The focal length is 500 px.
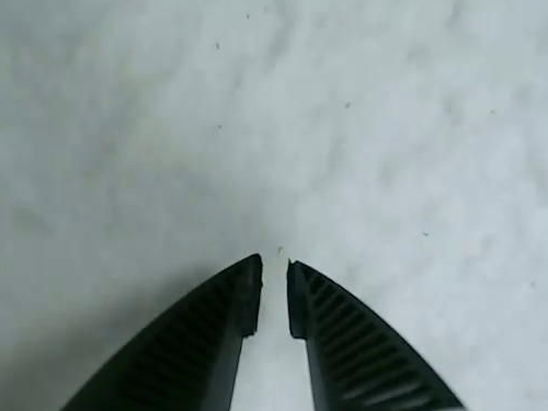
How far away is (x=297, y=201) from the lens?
0.144m

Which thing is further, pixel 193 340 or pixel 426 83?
pixel 426 83

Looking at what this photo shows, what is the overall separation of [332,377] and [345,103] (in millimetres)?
84

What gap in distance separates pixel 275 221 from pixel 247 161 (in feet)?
0.063

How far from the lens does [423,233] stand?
0.149m

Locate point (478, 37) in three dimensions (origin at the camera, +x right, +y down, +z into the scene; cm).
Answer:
(6.4, -5.2, 15.5)

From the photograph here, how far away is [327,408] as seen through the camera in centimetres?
8.7

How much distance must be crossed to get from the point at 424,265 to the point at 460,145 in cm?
3.9

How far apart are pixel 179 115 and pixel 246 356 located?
7.0cm

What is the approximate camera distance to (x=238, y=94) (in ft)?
0.468

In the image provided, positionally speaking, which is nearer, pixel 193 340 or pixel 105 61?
pixel 193 340

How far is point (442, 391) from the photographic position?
87 mm

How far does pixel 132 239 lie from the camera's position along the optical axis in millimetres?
137

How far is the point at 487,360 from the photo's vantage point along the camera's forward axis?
0.495 ft

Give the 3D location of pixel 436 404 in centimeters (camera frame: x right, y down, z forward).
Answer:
(2.8, 3.4, 8.4)

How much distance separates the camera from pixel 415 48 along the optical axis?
0.151 m

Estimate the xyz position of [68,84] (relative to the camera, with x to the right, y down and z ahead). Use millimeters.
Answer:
(-55, -32, 136)

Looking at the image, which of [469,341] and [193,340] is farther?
[469,341]

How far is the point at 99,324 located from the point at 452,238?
0.105m

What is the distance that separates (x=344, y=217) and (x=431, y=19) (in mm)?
67

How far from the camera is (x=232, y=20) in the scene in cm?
14.3
